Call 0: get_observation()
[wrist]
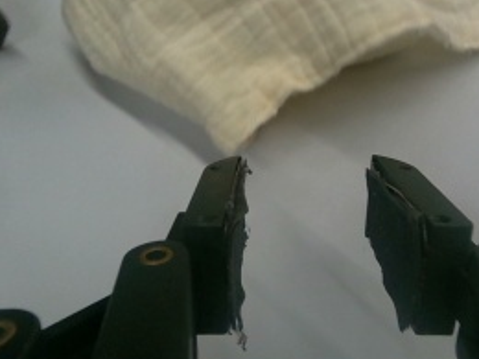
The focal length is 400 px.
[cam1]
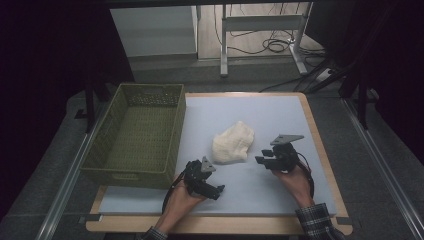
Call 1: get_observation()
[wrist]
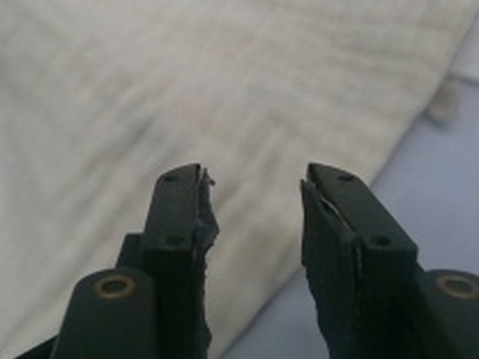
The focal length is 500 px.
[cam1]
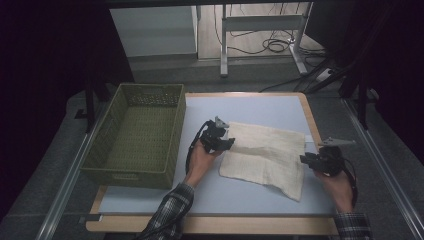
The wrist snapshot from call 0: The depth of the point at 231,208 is 80 millimetres.
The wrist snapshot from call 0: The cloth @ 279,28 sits 145 millimetres from the camera.
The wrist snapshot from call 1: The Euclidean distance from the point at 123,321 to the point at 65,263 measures 85 millimetres.
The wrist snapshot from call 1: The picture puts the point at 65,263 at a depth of 140 millimetres.
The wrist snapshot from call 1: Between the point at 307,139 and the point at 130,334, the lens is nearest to the point at 130,334.
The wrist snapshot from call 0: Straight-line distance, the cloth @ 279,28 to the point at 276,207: 67 millimetres.
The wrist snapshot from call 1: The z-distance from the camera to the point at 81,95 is 168 millimetres.
